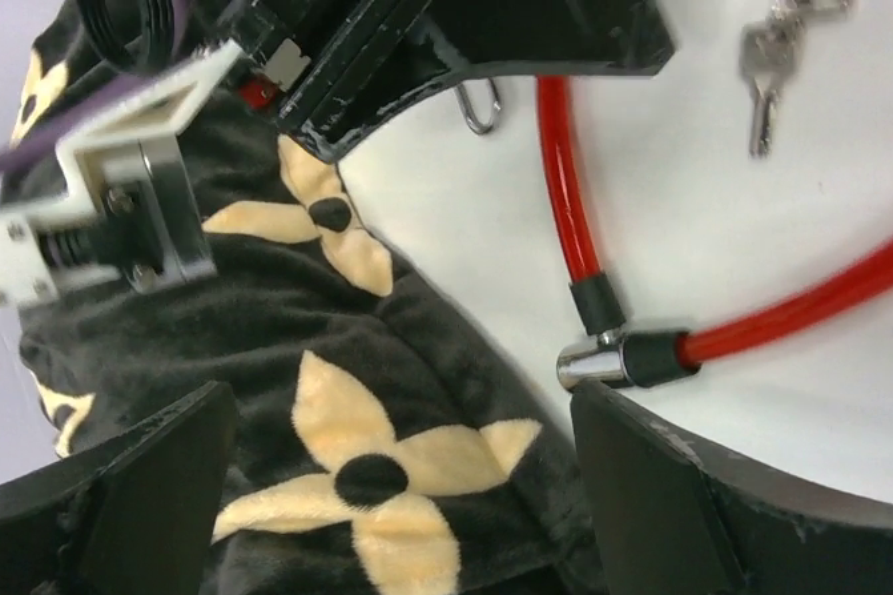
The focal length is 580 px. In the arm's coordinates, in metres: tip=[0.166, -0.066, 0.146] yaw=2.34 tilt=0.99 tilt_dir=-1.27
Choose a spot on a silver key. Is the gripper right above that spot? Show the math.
Silver key: pixel (769, 47)
Going straight down, the gripper lands at: (698, 264)
Gap right in the image ≈ 0.005 m
Gap up in the image ≈ 0.077 m
Image right, in the arm's axes = (cos(yaw), sin(yaw)) = (cos(2.34), sin(2.34)) = (-0.696, 0.718)
Image up, in the arm's axes = (-sin(yaw), cos(yaw)) = (-0.718, -0.696)
Move = gap right * image right + gap up * image up = 0.005 * (-0.696, 0.718) + 0.077 * (-0.718, -0.696) = (-0.059, -0.050) m
Goal = tip + move = (0.166, -0.066) + (-0.059, -0.050) = (0.107, -0.116) m
Distance to move = sqrt((-0.059)^2 + (-0.050)^2) = 0.077 m
Lined up (within 0.02 m)? 0.077 >= 0.02, so no
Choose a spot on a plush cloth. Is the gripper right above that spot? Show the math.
Plush cloth: pixel (401, 531)
Going straight down, the gripper lands at: (698, 264)
Gap right in the image ≈ -0.054 m
Gap up in the image ≈ -0.123 m
Image right, in the arm's axes = (cos(yaw), sin(yaw)) = (cos(2.34), sin(2.34)) = (-0.696, 0.718)
Image up, in the arm's axes = (-sin(yaw), cos(yaw)) = (-0.718, -0.696)
Move = gap right * image right + gap up * image up = -0.054 * (-0.696, 0.718) + (-0.123) * (-0.718, -0.696) = (0.126, 0.047) m
Goal = tip + move = (0.166, -0.066) + (0.126, 0.047) = (0.292, -0.019) m
Distance to move = sqrt(0.126^2 + 0.047^2) = 0.134 m
Lined up (within 0.02 m)? 0.134 >= 0.02, so no
